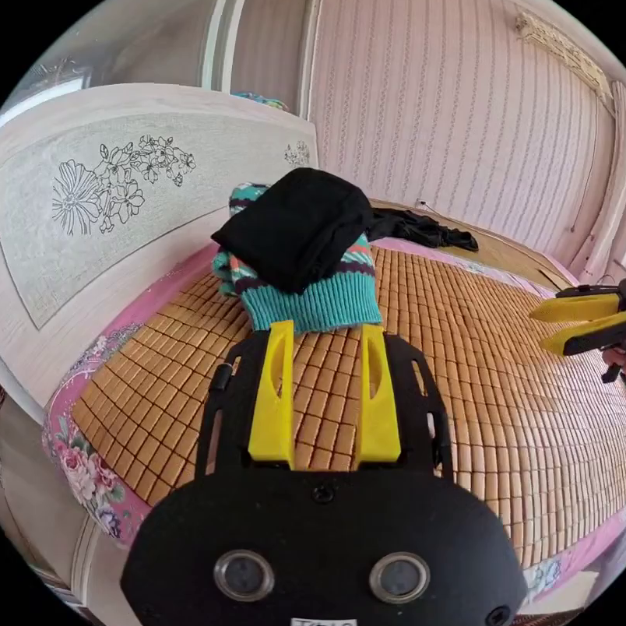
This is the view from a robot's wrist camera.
What is the true 3D distance from the point at (326, 272) to the point at (216, 290)? Measure in inches. -> 10.8
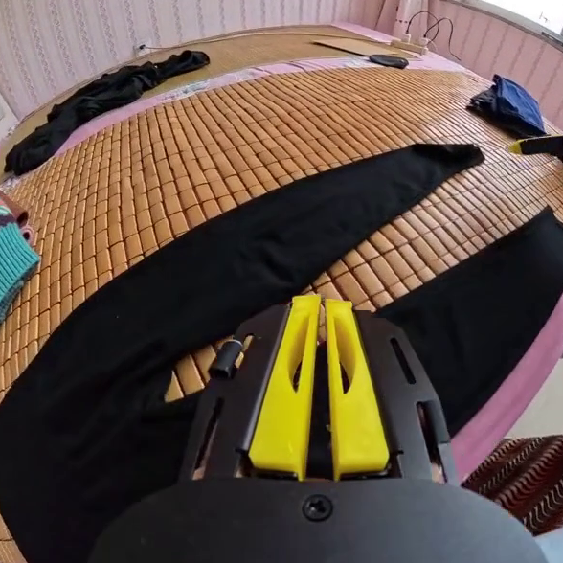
What is the true 3D distance from the point at (166, 267) to the point at (548, 442)? Measure in inches. -> 25.6
